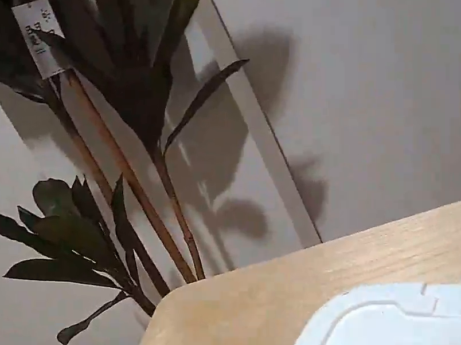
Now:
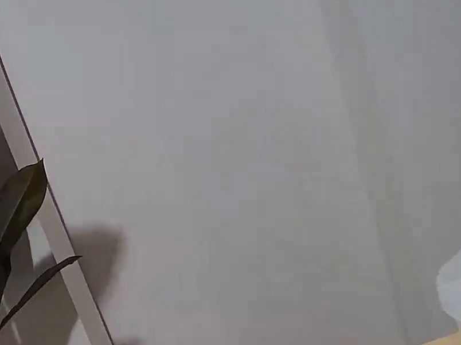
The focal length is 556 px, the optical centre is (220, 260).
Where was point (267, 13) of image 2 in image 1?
out of view
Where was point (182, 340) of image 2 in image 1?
[363, 155]
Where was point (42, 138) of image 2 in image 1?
out of view
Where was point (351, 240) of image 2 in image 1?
out of view
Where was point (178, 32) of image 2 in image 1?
out of view
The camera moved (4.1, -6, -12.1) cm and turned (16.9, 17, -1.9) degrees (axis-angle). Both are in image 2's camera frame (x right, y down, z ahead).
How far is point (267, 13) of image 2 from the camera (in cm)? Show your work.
Same point in image 1: out of view, so can't triangulate
Depth ≈ 132.8 cm
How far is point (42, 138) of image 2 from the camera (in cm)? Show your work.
Same point in image 1: out of view, so can't triangulate
Depth ≈ 137.1 cm
